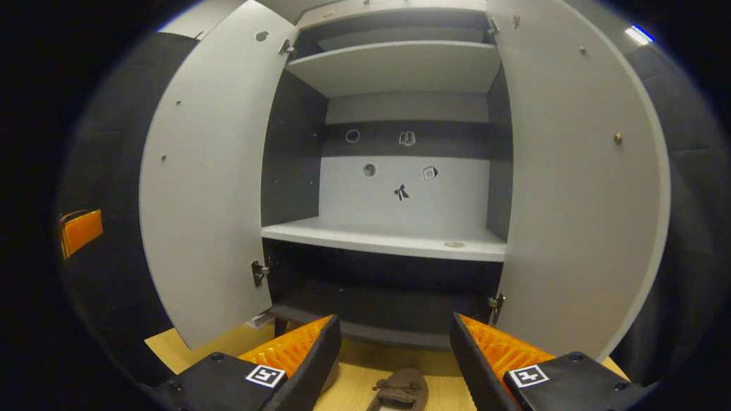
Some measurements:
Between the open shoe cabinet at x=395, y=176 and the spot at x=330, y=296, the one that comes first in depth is the spot at x=330, y=296.
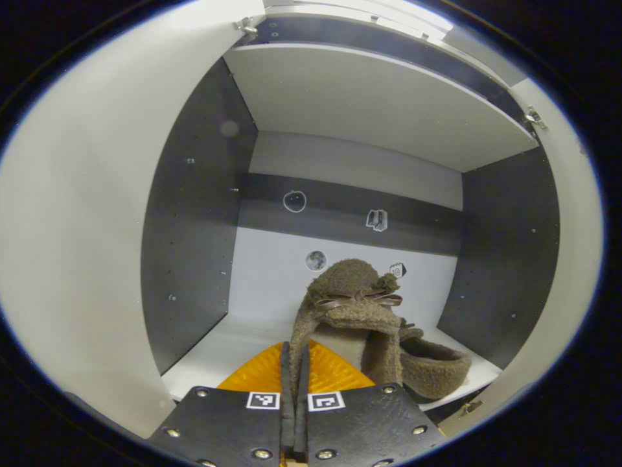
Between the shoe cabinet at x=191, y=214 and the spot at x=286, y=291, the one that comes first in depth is the shoe cabinet at x=191, y=214.
